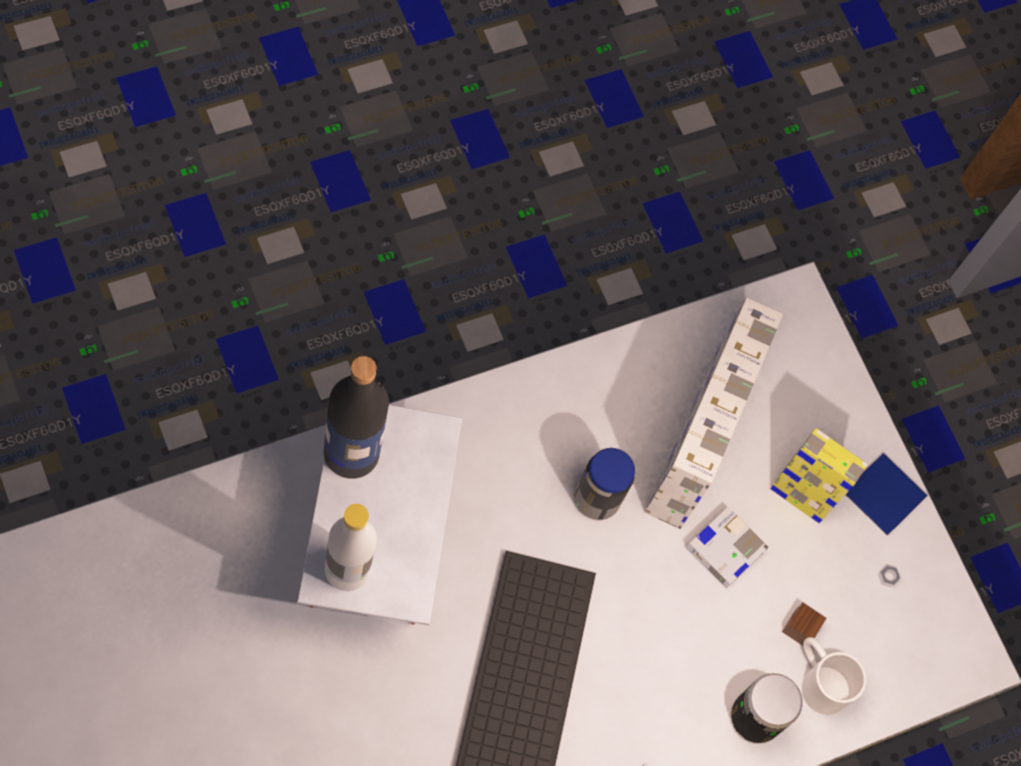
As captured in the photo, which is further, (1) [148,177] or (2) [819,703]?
(1) [148,177]

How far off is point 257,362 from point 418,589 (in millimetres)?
1302

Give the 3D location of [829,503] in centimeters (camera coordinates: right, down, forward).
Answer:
(44.5, 16.8, 271.8)

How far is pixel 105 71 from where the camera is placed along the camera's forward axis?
396.7 centimetres

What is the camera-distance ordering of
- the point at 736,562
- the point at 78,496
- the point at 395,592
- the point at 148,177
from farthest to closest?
the point at 148,177 > the point at 78,496 > the point at 736,562 > the point at 395,592

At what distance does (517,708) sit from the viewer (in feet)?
8.599

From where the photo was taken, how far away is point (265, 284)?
383.5 cm

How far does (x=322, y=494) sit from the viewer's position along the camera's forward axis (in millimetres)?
2596

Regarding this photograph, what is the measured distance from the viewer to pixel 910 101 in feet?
13.723

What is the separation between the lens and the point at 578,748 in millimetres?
2625

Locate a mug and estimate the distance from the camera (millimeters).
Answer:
[832,679], 2701 millimeters

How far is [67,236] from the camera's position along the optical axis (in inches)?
150.42

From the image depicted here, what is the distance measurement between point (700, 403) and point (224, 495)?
2.195ft

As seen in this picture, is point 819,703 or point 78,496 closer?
point 819,703

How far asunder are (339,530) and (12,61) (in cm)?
193.2

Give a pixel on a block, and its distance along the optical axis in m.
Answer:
(804, 623), 2.689 m

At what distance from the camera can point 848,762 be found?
3.622 metres

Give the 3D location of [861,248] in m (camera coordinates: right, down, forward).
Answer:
(0.729, -0.278, 4.033)

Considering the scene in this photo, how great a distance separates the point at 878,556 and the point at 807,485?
168 mm
